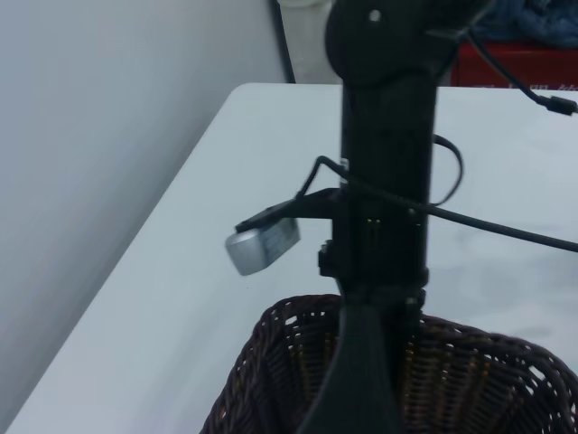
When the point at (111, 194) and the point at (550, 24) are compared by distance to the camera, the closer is the point at (111, 194).
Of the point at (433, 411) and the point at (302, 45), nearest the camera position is the point at (433, 411).
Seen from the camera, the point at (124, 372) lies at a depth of 65.9 centimetres.
